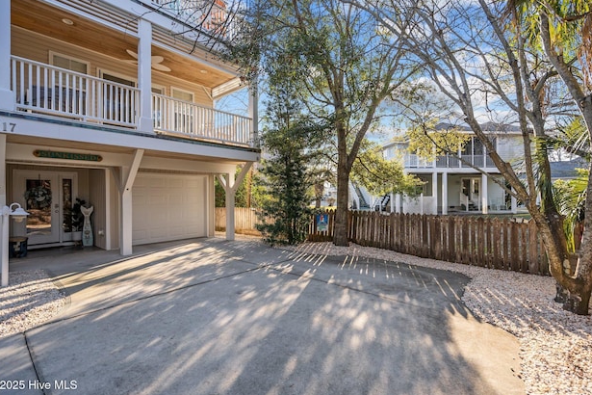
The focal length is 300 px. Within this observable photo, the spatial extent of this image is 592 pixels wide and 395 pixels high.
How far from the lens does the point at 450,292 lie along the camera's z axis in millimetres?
4874

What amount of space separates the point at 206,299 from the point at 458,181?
70.4 ft

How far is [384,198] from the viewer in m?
20.7

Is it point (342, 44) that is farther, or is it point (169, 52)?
point (169, 52)

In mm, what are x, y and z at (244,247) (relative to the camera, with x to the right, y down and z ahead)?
(-1557, 1491, 8999)

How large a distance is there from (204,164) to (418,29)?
712 cm

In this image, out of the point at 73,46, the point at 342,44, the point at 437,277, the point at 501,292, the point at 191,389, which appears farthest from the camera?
the point at 73,46

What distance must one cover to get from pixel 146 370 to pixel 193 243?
732 cm

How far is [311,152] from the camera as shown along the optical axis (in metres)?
9.15

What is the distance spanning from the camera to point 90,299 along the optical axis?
455cm

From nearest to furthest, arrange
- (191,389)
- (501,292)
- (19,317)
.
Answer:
(191,389)
(19,317)
(501,292)

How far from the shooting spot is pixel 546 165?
469 centimetres

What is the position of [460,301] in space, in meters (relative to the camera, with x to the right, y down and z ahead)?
(2.48, 1.56, 4.48)

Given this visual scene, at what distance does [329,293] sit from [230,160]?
6221mm

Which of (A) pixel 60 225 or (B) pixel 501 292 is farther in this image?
(A) pixel 60 225

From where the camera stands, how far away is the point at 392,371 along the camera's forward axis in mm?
2706

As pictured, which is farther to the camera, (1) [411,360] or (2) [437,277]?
(2) [437,277]

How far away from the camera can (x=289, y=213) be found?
9.09 m

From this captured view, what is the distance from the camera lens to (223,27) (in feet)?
12.6

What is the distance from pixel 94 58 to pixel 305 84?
598 cm

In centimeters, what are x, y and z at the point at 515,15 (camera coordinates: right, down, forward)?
(245, -203, 333)

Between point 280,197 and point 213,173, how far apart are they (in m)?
2.91

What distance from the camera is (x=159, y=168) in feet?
28.6
